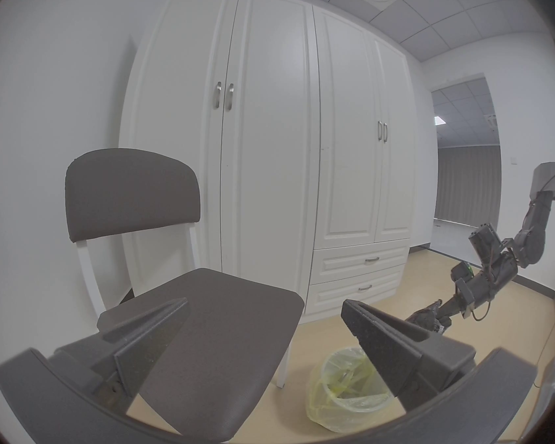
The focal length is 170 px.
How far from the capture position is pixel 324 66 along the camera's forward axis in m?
0.608

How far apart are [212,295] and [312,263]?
502 millimetres

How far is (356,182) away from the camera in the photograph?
77.0 cm

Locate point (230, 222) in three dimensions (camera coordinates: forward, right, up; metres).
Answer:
(0.626, -0.175, 0.000)

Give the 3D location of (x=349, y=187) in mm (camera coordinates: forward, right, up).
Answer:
(761, 335, 161)

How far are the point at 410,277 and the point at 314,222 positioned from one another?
53.79 inches

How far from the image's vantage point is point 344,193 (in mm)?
760

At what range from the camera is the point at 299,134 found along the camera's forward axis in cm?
64.0

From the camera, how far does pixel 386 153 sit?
2.643 ft

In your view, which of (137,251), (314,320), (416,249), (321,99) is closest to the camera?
(137,251)

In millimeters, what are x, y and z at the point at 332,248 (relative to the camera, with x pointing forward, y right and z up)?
(797, 264, -127)

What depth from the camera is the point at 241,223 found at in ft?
2.100

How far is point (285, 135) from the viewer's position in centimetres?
62.4

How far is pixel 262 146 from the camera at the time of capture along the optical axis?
60.6 cm

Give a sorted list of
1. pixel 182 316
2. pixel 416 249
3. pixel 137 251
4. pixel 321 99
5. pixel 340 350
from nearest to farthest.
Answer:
pixel 182 316, pixel 340 350, pixel 137 251, pixel 321 99, pixel 416 249

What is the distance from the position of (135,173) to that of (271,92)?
0.566 m

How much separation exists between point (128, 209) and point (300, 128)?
649mm

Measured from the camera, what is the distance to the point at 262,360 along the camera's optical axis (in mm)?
231

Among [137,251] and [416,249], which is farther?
[416,249]

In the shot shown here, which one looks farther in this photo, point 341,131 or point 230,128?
point 341,131

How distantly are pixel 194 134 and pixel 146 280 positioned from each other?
0.602m

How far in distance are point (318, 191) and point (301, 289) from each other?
462 millimetres

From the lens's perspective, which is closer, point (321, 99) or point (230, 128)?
point (230, 128)
